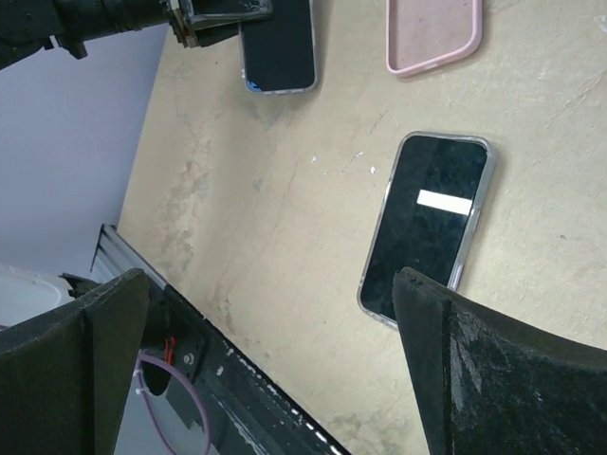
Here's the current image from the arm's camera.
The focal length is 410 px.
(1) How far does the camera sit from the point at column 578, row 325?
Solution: approx. 10.0 inches
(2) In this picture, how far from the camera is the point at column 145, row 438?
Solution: approx. 22.0 inches
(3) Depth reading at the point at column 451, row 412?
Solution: approx. 4.1 inches
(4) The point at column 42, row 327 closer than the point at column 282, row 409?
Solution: yes
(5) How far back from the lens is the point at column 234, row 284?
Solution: approx. 18.7 inches
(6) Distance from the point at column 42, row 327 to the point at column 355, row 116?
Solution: approx. 13.4 inches
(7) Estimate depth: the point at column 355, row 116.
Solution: approx. 15.1 inches
